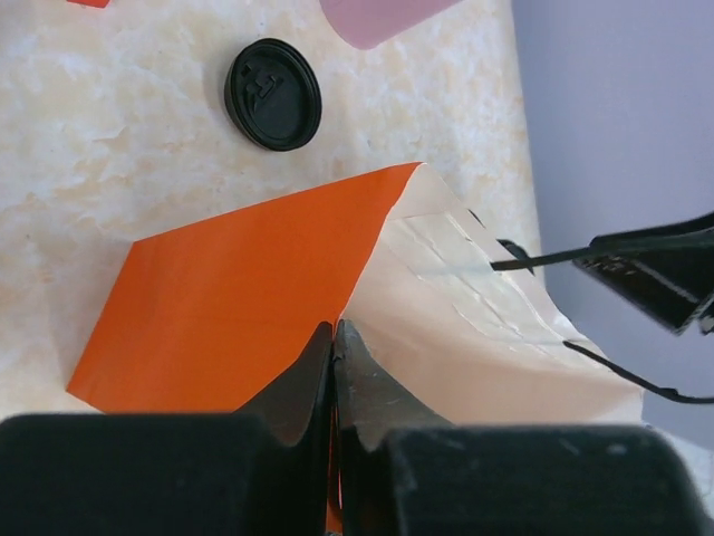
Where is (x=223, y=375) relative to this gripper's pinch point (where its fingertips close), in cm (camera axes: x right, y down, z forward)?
(-4.6, 2.3, 3.9)

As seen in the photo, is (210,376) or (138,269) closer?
(210,376)

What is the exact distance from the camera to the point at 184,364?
0.701ft

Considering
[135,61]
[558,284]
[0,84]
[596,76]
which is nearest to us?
[0,84]

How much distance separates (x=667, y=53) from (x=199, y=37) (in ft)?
2.112

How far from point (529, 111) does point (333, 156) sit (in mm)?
494

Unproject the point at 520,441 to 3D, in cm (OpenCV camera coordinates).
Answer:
(1.1, 1.2, 3.3)

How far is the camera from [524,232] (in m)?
0.763

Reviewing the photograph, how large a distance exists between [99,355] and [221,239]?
0.127m

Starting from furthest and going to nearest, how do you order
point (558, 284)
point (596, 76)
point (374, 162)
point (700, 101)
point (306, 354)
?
point (558, 284) > point (596, 76) > point (700, 101) > point (374, 162) > point (306, 354)

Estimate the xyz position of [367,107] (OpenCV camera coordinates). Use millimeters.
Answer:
(11, -173, 522)

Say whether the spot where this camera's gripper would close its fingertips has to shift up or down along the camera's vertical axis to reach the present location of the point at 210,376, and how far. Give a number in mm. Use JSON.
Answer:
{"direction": "down", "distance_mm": 25}

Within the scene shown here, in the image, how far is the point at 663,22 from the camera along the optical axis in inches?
26.81

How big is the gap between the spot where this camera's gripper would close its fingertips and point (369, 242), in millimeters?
34

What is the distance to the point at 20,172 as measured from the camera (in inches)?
11.59

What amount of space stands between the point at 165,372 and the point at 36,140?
0.194 meters

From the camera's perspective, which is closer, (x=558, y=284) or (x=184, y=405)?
(x=184, y=405)

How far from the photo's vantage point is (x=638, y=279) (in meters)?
0.333

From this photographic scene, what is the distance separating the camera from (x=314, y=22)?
473mm

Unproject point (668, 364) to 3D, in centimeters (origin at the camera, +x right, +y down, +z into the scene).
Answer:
(48.1, 14.9, 76.1)

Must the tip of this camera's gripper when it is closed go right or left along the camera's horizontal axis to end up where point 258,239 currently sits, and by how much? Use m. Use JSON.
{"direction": "left", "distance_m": 0.037}

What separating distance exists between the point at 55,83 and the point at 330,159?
24.6 centimetres

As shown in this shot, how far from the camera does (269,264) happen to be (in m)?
0.199

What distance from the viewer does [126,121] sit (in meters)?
0.342

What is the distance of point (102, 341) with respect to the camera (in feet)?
0.984

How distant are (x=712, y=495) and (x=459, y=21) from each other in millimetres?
618

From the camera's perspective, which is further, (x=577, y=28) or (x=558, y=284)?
(x=558, y=284)
